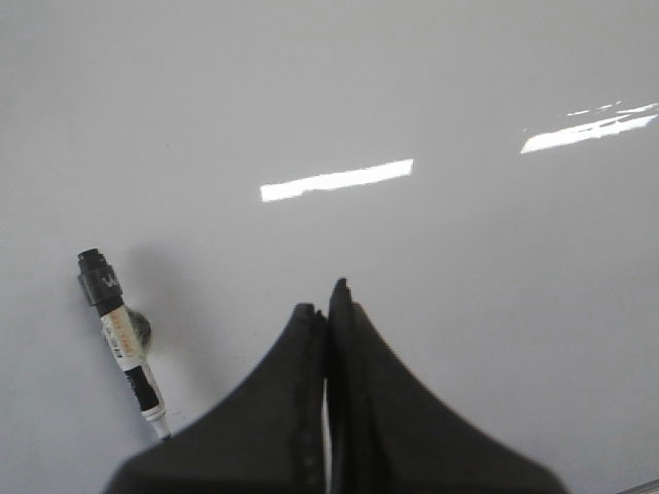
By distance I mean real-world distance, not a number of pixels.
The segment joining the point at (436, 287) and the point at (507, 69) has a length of 18.2 cm.
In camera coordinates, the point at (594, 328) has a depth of 41.0 cm.
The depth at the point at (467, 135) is 39.6 cm.
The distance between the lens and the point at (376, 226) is 38.2 cm.
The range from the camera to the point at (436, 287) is 38.9 cm.
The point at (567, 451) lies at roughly 40.6 cm from the camera.
